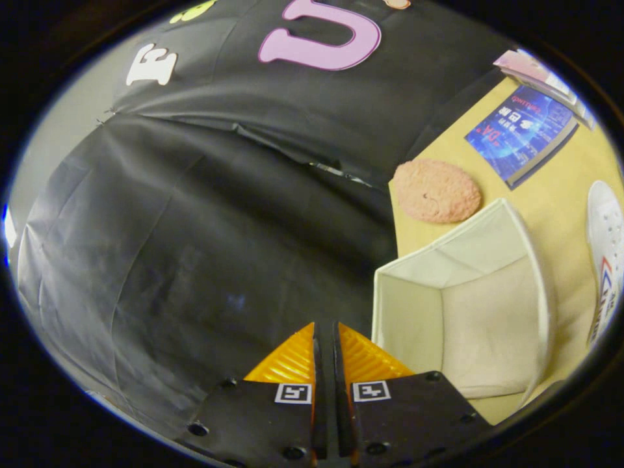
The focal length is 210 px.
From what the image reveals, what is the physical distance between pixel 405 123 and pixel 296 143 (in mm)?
358

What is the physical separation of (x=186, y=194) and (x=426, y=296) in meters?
0.61

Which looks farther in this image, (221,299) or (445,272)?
(221,299)

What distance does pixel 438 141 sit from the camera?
1.513ft

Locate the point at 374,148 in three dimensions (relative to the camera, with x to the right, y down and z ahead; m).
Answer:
(0.198, -0.320, 0.618)

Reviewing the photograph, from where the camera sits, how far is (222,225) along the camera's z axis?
502mm

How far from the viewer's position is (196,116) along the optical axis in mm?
562

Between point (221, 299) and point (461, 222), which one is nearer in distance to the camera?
point (461, 222)

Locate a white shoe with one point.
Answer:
(607, 253)

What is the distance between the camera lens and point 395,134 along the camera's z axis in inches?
22.06

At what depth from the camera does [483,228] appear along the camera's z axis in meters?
0.15

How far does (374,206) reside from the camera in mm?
680

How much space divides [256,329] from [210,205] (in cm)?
37.0

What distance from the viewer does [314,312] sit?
1.599 feet

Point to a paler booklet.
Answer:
[537, 75]

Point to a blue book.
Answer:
[521, 132]

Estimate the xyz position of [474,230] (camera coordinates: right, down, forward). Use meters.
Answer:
(0.153, -0.006, 0.159)

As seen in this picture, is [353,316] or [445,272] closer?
[445,272]

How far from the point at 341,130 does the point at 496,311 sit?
0.66m

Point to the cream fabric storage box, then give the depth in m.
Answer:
(417, 325), 0.254 m

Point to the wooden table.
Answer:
(560,194)

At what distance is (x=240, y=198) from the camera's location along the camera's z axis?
0.55 m
